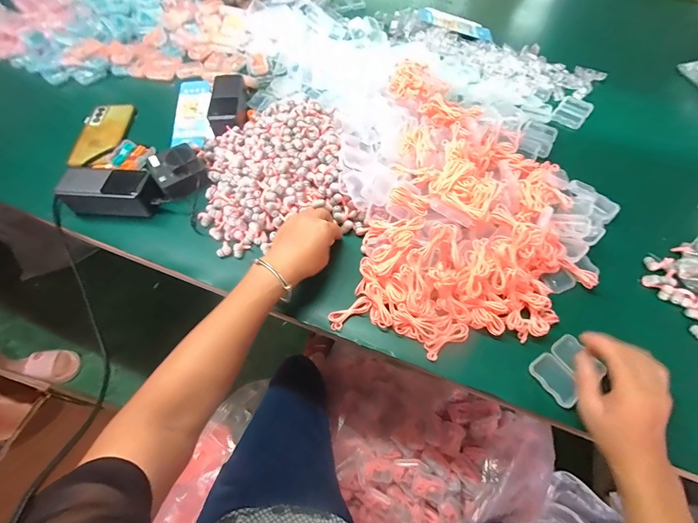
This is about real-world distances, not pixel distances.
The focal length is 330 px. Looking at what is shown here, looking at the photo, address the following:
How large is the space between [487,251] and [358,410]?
1.454ft

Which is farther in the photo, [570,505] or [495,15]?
[495,15]

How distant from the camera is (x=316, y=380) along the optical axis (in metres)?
0.598

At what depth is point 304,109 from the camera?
1.765 ft

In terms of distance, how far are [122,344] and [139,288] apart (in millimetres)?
205

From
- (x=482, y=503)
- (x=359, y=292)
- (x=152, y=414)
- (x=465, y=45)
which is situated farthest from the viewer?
(x=465, y=45)

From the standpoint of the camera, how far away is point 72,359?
1110mm

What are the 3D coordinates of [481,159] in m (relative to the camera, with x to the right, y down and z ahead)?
(0.199, -0.154, 0.499)

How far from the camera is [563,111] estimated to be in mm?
625

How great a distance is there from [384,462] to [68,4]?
1144 mm

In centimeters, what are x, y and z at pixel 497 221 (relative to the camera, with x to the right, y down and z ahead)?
(18.9, -5.1, 42.2)

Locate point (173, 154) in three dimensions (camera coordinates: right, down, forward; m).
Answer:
(-0.266, -0.163, 0.505)

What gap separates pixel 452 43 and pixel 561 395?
0.720 metres

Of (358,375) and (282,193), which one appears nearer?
(282,193)

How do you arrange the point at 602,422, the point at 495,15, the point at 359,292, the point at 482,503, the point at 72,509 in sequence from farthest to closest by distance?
the point at 495,15
the point at 482,503
the point at 359,292
the point at 602,422
the point at 72,509

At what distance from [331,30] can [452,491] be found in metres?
0.979

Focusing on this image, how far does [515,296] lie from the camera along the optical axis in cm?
40.9

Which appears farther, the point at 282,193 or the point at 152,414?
the point at 282,193

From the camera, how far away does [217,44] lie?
704mm

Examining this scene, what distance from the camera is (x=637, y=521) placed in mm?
292

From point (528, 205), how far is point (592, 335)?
0.613 feet

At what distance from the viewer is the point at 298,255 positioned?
0.381 metres

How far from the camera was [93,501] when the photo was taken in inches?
8.73
